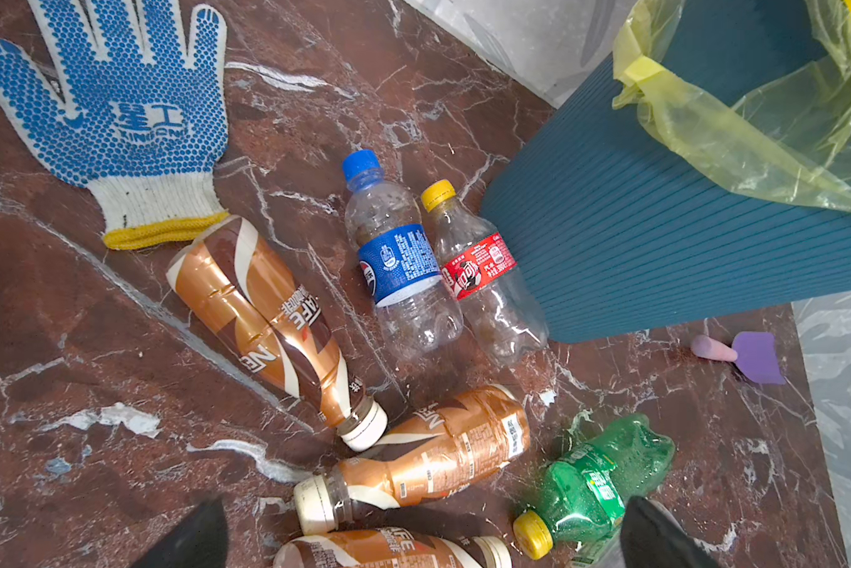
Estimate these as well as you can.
If fog creeps into the image from the top edge, which of the blue-dotted glove or the brown bottle @ (235, 283) is swallowed first? The blue-dotted glove.
Which side of the photo, bottom or top, should a crop start from so that the blue-dotted glove disappears before the brown bottle @ (235, 283)? Top.
A person stands in front of the camera, facing it. Which of their hands, right or left, is farther from the brown bottle @ (235, 283)? Left.
To set a sponge in the same half of the image as the brown bottle @ (235, 283), should the robot put it in the right or left half? Left.
